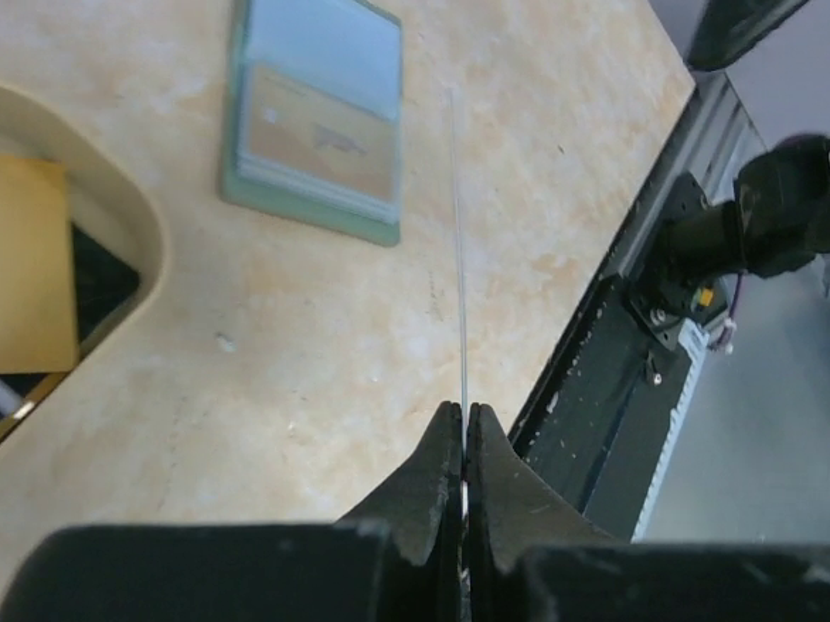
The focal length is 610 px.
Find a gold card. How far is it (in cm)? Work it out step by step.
Location: (312, 133)
Edge pixels: (247, 106), (395, 158)
Size in pixels = sqrt((395 - 247)^2 + (158 - 106)^2) = 157 px
Actual size: about 8.6 cm
Depth = focal length * actual size / size in pixels = 610 * 8.6 / 157 = 33.4 cm
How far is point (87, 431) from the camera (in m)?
0.245
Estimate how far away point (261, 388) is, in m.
0.295
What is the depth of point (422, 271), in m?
0.375
